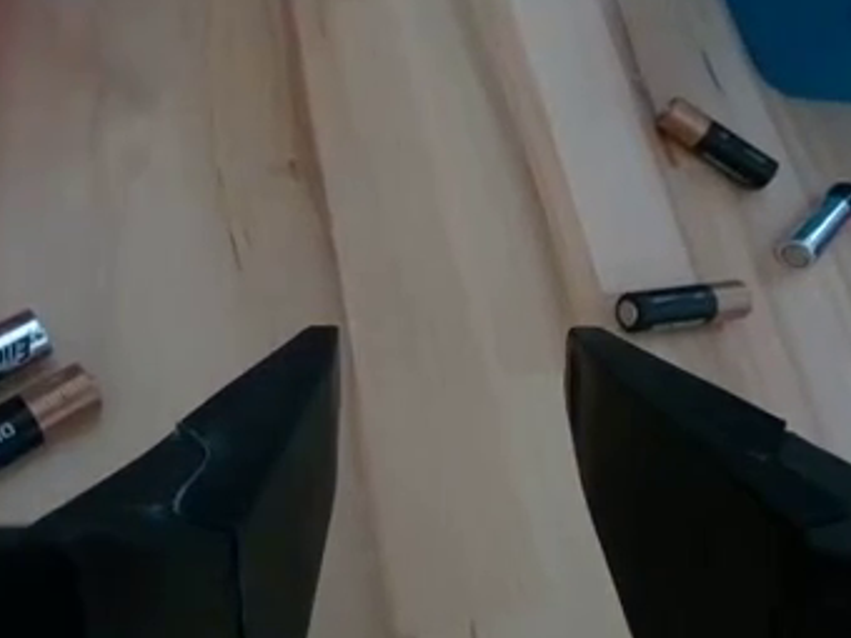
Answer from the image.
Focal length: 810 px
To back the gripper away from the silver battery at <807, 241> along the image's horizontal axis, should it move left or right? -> left
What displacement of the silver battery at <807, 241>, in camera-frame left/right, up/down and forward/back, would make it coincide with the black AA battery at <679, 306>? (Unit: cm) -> 6.2 cm left, 2.1 cm down and 3.4 cm back
